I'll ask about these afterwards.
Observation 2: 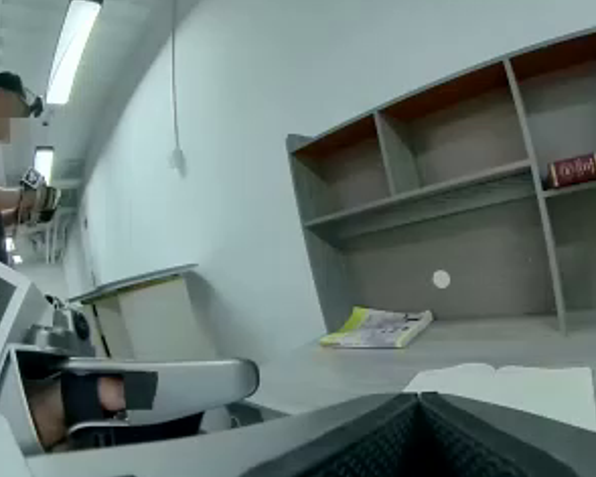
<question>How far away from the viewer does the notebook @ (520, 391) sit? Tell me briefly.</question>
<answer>32.1cm from the camera.</answer>
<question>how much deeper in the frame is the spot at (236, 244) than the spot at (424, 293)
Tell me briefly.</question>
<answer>The gap is 66.3cm.</answer>
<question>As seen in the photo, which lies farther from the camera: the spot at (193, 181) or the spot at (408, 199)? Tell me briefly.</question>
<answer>I'd go with the spot at (193, 181).</answer>
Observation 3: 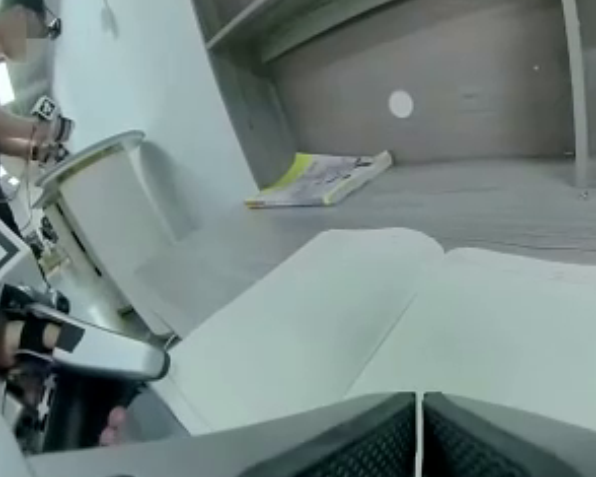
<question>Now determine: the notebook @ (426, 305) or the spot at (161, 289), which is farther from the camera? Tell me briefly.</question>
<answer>The spot at (161, 289) is the farther one.</answer>
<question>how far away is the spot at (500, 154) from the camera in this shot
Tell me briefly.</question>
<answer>Around 40.6cm.</answer>
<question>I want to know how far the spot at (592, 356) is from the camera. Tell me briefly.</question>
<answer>Roughly 10.1cm from the viewpoint.</answer>
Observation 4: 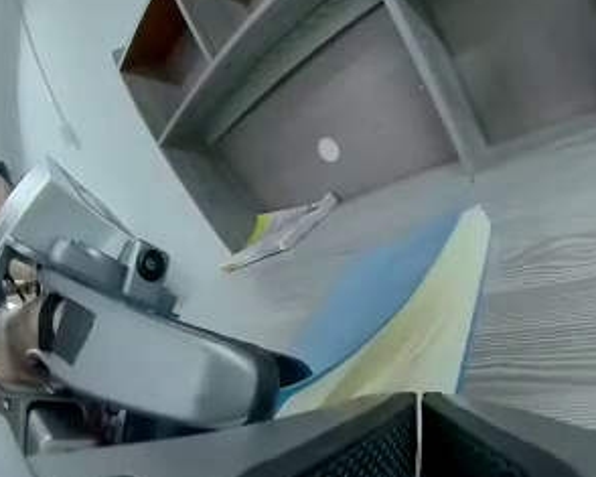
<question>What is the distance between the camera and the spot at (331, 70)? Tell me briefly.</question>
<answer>Estimated at 53.3cm.</answer>
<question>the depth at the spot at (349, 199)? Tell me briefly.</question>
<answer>65.5cm or so.</answer>
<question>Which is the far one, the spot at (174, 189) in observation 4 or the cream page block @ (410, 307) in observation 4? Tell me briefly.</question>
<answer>That's the spot at (174, 189) in observation 4.</answer>
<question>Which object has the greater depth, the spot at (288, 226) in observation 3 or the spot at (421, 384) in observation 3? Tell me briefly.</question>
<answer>The spot at (288, 226) in observation 3 is more distant.</answer>
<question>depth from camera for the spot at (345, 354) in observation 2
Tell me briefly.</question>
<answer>About 72.7cm.</answer>
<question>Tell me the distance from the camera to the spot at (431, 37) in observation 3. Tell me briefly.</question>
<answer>About 39.9cm from the camera.</answer>
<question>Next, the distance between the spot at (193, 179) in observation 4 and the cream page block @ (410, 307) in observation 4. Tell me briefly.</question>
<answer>Looks like 71.3cm.</answer>
